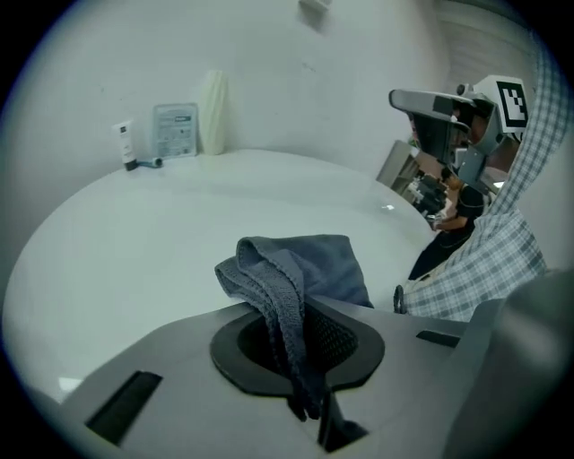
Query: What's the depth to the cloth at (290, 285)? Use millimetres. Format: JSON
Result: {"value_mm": 92}
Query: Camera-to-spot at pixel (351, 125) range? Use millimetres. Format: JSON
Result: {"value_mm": 530}
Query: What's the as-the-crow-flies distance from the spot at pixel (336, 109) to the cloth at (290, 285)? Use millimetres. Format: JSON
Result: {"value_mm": 673}
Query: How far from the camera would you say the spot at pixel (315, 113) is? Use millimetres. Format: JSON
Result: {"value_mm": 420}
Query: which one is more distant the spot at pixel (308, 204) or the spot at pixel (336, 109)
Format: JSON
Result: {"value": "spot at pixel (336, 109)"}
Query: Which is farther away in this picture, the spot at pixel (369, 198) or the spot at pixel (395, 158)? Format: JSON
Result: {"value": "spot at pixel (395, 158)"}
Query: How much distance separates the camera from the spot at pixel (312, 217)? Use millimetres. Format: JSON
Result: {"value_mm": 222}
